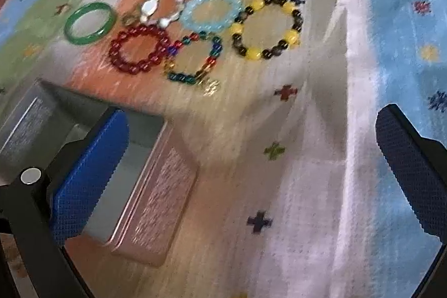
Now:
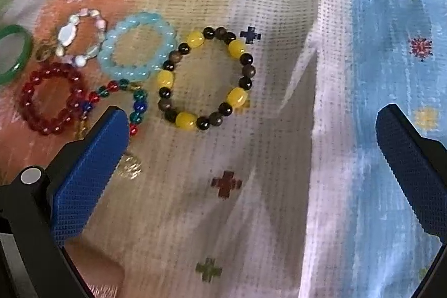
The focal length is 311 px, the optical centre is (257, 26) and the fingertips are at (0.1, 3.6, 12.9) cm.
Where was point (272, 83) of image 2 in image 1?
[315, 28]
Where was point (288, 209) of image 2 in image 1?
[334, 103]
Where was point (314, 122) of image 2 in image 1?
[347, 49]
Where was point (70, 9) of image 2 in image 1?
out of view
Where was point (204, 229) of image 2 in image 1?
[270, 123]
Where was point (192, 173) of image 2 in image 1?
[259, 87]
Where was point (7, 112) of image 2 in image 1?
[94, 62]
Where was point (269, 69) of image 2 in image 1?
[313, 20]
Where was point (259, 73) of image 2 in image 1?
[306, 23]
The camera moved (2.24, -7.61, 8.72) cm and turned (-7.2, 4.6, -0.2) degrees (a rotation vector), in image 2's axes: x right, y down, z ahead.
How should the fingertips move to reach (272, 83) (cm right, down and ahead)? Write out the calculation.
In image 1: (315, 28)
Lens distortion: small
Without the rotation = (315, 28) rotated by (7.2, -4.6, 0.2) degrees = (290, -11)
Parallax in y = -11 - 83 = -94 px
Pixels from centre = -11 - 26 = -37 px
Depth = (focal length · move down - pixels from centre · move ahead) / parallax = (311 · (-7.61) - (-37) · 8.72) / (-94) = (-2366.71 - (-322.64)) / (-94) = -2044.07 / (-94) = 21.7 cm
Right of the camera = (x - centre x) · depth / focal length = (272 - 257) · 21.7 / 311 = 1.0 cm
Down from the camera = (y - centre y) · depth / focal length = (83 - 26) · 21.7 / 311 = 4.0 cm
Offset = (right, down, depth) - fingertips = (1.0, 4.0, 21.7) - (0.1, 3.6, 12.9) = (0.9, 0.4, 8.8) cm
Would closing now pinch that exact spot? no
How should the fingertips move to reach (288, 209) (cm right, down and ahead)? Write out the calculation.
In image 1: (334, 103)
Lens distortion: too large to triangulate
Depth ≈ 16.0 cm
Right of the camera ≈ 1.8 cm
Down from the camera ≈ 10.7 cm
Offset = (right, down, depth) - fingertips = (1.8, 10.7, 16.0) - (0.1, 3.6, 12.9) = (1.7, 7.1, 3.1) cm
Would closing now pinch that exact spot? no
